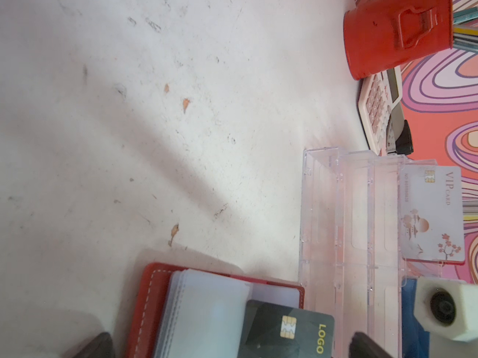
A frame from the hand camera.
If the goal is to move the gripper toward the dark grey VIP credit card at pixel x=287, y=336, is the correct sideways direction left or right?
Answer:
Right
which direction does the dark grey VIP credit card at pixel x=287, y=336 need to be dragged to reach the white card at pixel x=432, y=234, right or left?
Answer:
Right
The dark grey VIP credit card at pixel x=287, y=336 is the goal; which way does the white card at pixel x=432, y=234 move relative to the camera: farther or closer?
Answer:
Closer
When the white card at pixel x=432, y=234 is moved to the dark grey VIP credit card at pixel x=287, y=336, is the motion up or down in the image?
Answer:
Down
